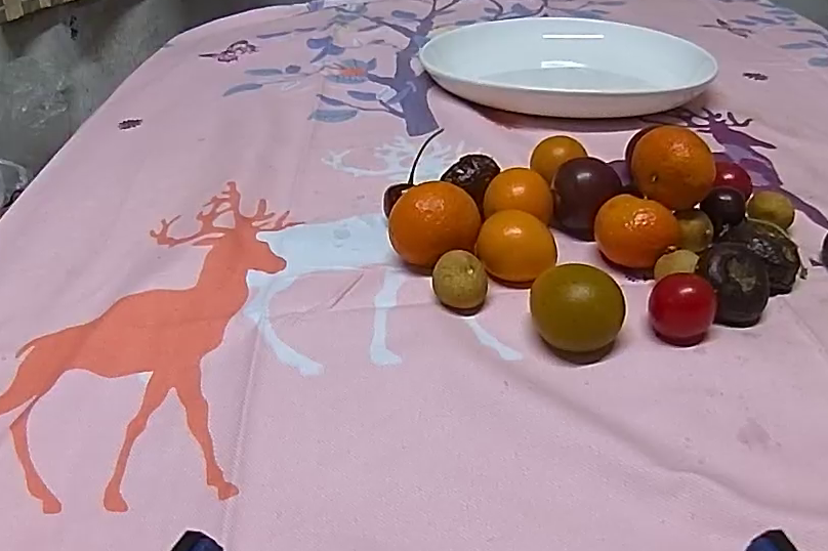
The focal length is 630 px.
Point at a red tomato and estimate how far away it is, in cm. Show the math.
Position in the image: (681, 307)
Edge pixels: (681, 272), (681, 346)
Size in pixels = 346 - 272 = 74 px
True size: about 3.2 cm
Distance from the camera = focal length * true size / size in pixels = 630 * 3.2 / 74 = 27.2 cm
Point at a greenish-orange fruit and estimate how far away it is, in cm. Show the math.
Position in the image: (576, 310)
Edge pixels: (531, 289), (619, 333)
Size in pixels = sqrt((619 - 531)^2 + (333 - 289)^2) = 98 px
True size: about 4.0 cm
Distance from the camera = focal length * true size / size in pixels = 630 * 4.0 / 98 = 25.7 cm
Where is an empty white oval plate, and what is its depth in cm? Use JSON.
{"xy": [569, 67], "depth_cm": 53.8}
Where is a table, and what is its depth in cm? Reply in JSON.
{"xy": [389, 510], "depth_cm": 20.9}
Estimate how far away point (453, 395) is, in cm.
24.9
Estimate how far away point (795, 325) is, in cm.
27.2
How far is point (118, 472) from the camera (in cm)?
22.4
